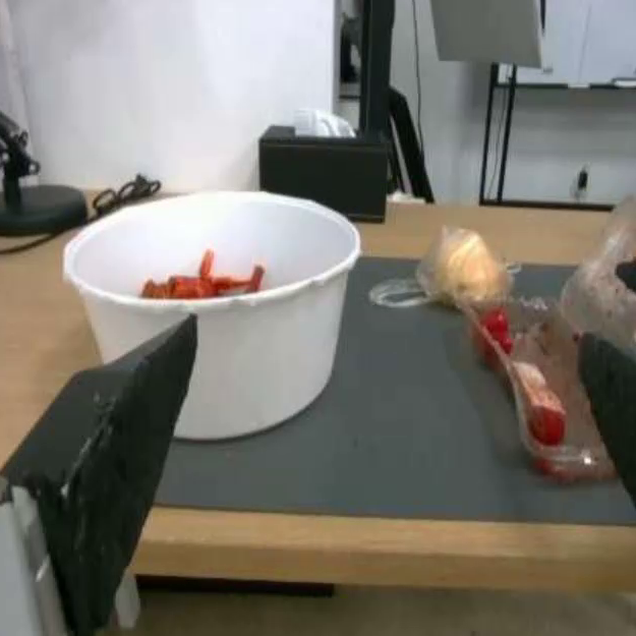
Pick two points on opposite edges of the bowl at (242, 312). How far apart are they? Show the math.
Real size: about 17.9 cm
Endpoints: (90, 325), (343, 305)
Apparent size = sqrt((343 - 90)^2 + (325 - 305)^2) = 254 px
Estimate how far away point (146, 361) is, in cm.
10.1
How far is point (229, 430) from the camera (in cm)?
35.9
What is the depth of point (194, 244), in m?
0.494
